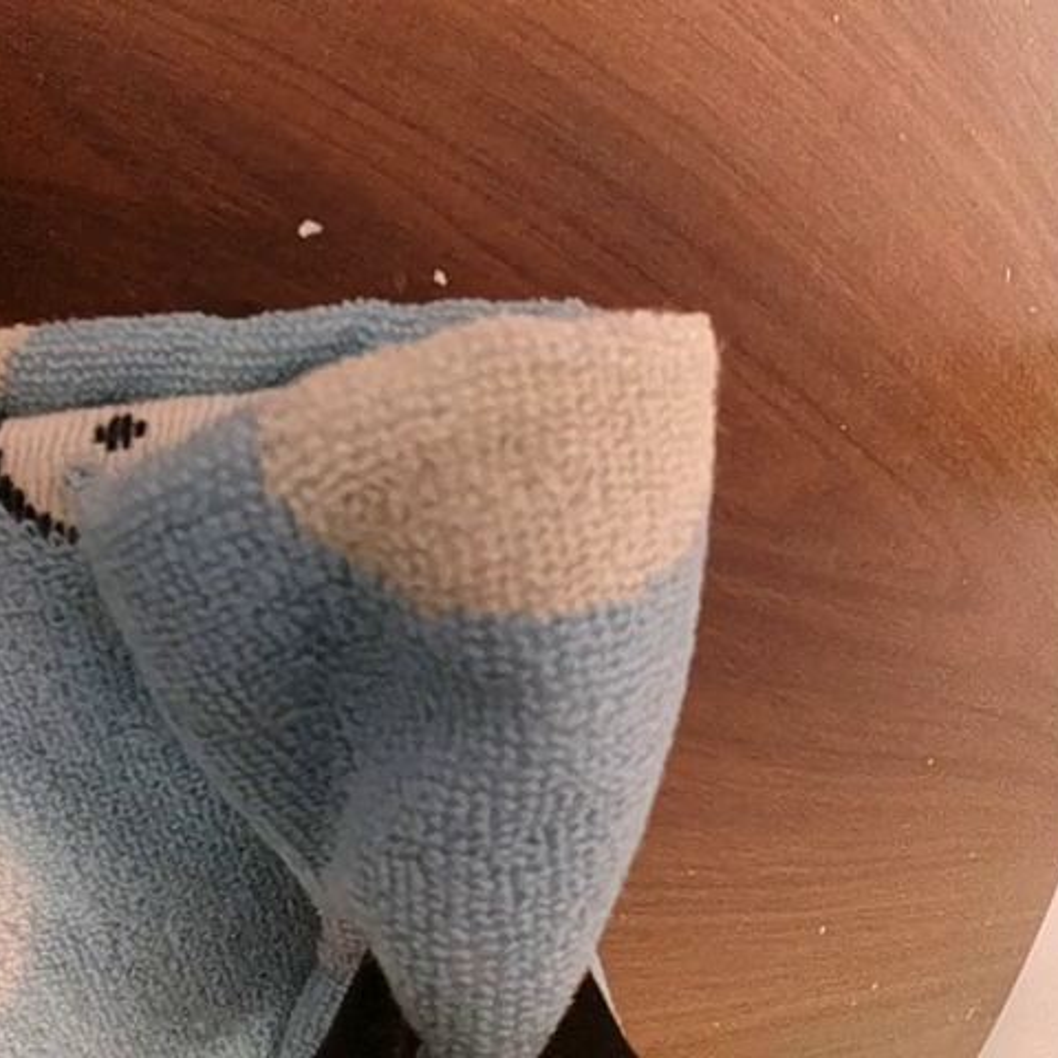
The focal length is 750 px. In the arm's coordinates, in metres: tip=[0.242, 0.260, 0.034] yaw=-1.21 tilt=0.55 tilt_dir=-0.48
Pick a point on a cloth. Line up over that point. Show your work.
Cloth: at (263, 640)
Going straight down, the gripper lands at: (409, 847)
Gap right in the picture ≈ -0.028 m
Gap up in the picture ≈ 0.047 m
Picture right, in the arm's axes = (cos(yaw), sin(yaw)) = (cos(-1.21), sin(-1.21)) = (0.353, -0.936)
Picture up, in the arm's axes = (-sin(yaw), cos(yaw)) = (0.936, 0.353)
Move = gap right × picture right + gap up × picture up = -0.028 × (0.353, -0.936) + 0.047 × (0.936, 0.353) = (0.034, 0.043) m
Goal = tip + move = (0.242, 0.260) + (0.034, 0.043) = (0.276, 0.303) m
Length of the move = √(0.034² + 0.043²) = 0.055 m
Lined up already (within 0.02 m)? 0.055 ≥ 0.02, so no
